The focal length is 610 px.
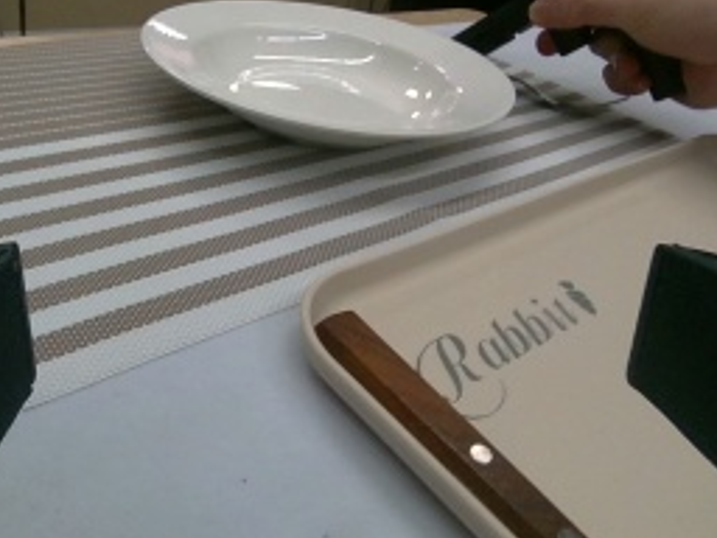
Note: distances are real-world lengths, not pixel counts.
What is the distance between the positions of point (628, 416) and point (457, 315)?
0.062m

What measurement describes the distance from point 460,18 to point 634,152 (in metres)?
0.379

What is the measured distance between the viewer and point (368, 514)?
15.9 centimetres

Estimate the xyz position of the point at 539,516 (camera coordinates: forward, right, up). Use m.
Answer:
(0.156, 0.043, -0.060)

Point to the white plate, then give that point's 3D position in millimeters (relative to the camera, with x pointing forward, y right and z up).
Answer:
(331, 60), at (411, -19, 142)

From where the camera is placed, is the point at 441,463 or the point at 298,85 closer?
the point at 441,463

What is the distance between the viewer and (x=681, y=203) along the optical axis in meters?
0.354

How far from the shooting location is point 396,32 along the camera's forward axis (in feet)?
1.380

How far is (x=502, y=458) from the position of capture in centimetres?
16.7

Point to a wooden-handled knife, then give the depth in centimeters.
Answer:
[457,444], 16.7 centimeters

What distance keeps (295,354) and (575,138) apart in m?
0.290

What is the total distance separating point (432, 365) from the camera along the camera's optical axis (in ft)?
0.679

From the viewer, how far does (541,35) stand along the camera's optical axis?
1.477 ft

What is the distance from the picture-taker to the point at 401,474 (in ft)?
0.564

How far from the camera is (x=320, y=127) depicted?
267 mm

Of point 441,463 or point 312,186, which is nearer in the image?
point 441,463

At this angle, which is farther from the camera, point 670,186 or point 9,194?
point 670,186

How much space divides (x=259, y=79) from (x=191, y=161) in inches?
4.22

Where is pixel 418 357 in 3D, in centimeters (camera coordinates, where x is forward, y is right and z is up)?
(20.8, 1.9, -2.9)
